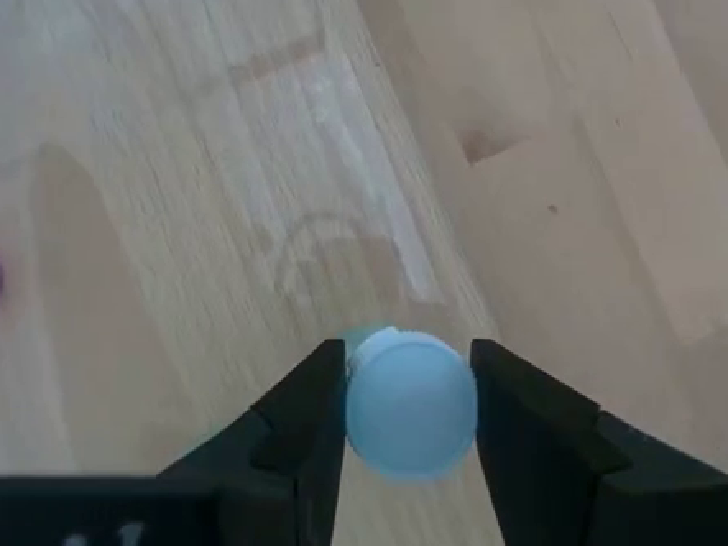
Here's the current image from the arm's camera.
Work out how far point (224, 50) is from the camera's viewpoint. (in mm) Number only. 159
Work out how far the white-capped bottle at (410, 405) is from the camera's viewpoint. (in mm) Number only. 96
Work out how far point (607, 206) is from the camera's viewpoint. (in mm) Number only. 206
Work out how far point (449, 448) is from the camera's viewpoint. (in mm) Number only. 95
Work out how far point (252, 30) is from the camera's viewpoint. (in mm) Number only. 159
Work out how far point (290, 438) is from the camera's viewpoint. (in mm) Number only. 65
